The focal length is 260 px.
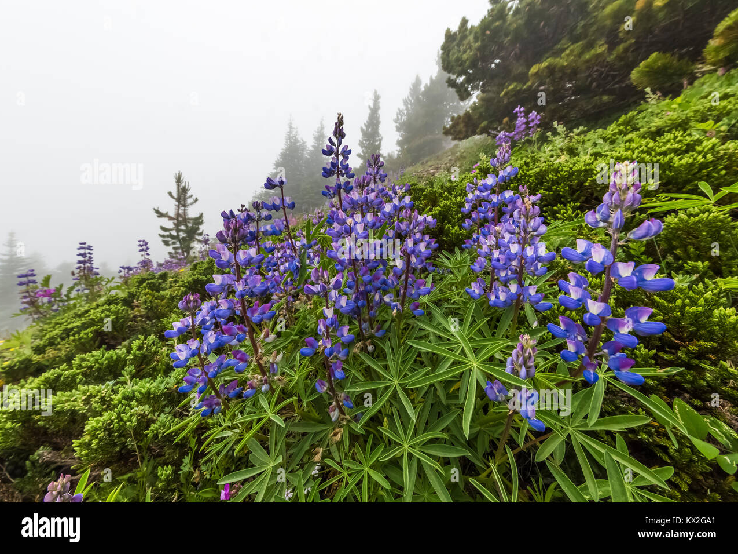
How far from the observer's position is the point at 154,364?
10.1 feet

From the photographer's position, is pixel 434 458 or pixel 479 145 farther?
pixel 479 145

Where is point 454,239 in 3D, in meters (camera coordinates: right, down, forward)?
(1.10, -0.49, 3.42)

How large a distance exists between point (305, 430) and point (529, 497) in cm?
139

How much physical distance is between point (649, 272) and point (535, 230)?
0.62 metres

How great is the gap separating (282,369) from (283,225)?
145 centimetres

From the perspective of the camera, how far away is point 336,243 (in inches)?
73.8

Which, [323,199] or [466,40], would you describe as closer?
[466,40]

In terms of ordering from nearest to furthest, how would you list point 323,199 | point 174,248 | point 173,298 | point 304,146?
point 173,298
point 174,248
point 323,199
point 304,146

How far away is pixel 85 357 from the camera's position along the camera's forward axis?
3.14 meters

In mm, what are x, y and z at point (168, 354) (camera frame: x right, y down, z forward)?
(-2458, 942, 3214)

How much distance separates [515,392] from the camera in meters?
1.23

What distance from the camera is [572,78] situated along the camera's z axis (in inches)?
341

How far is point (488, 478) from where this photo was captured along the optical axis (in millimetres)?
1450

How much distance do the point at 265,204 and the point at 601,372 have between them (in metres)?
2.76

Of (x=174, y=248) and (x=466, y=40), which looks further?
(x=174, y=248)

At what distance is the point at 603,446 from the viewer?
1.18 metres

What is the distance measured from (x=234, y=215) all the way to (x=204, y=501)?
2025 mm

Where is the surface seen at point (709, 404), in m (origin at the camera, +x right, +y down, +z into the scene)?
(1.95, 0.73, 1.51)

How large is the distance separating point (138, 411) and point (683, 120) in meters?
6.85

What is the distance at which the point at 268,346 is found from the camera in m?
2.03

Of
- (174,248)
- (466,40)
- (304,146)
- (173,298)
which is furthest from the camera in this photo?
(304,146)

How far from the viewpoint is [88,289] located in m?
6.82
